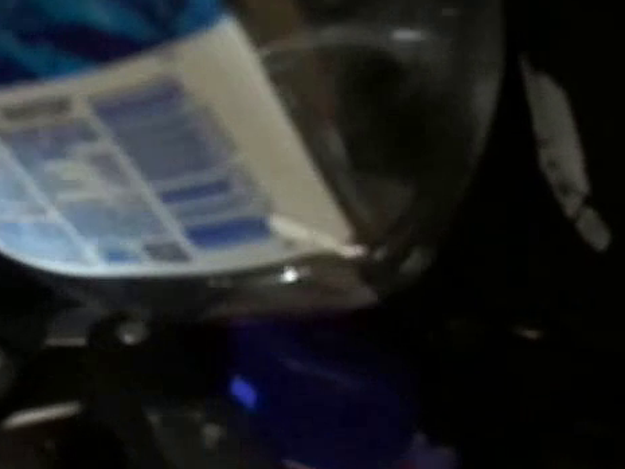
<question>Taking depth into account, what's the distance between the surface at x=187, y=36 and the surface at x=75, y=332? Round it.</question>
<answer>Around 6 centimetres.</answer>
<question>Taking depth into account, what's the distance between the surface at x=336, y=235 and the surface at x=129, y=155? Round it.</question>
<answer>Around 2 centimetres.</answer>
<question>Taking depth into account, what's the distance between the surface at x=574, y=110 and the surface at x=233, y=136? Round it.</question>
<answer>Around 5 centimetres.</answer>
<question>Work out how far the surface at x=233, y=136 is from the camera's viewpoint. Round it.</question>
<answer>9 centimetres.</answer>
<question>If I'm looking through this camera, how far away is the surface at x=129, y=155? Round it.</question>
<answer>Its depth is about 9 centimetres.</answer>
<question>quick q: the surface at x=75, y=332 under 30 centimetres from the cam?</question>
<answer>Yes.</answer>
